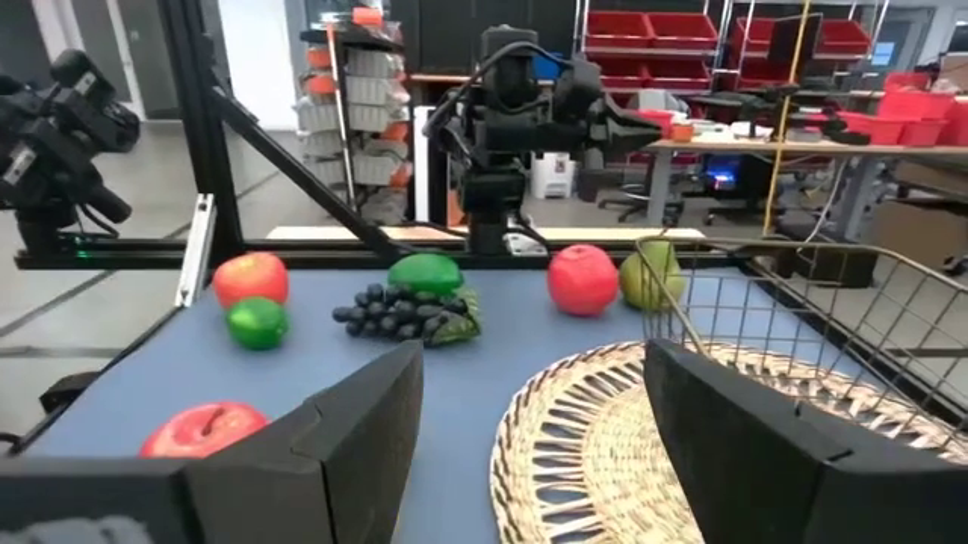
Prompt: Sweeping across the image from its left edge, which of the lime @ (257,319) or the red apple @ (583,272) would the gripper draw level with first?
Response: The lime.

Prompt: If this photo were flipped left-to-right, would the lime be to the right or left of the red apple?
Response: Right.

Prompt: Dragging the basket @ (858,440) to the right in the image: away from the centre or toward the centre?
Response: Away from the centre.

